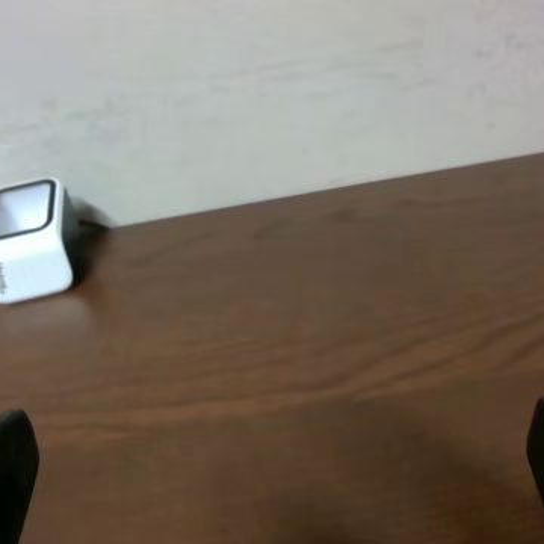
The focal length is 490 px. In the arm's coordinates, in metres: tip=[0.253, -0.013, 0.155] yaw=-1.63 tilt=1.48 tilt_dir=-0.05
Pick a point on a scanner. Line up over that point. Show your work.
Scanner: at (24, 242)
Going straight down, the gripper lands: below the picture
Gap right in the picture ≈ -0.256 m
Gap up in the picture ≈ 0.349 m
Picture right, in the arm's axes = (cos(yaw), sin(yaw)) = (cos(-1.63), sin(-1.63)) = (-0.059, -0.998)
Picture up, in the arm's axes = (-sin(yaw), cos(yaw)) = (0.998, -0.059)
Move = gap right * picture right + gap up * picture up = -0.256 * (-0.059, -0.998) + 0.349 * (0.998, -0.059) = (0.363, 0.235) m
Target = tip + move = (0.253, -0.013) + (0.363, 0.235) = (0.616, 0.222) m
Distance to move = sqrt(0.363^2 + 0.235^2) = 0.432 m
Lined up already (within 0.02 m)? 0.432 >= 0.02, so no
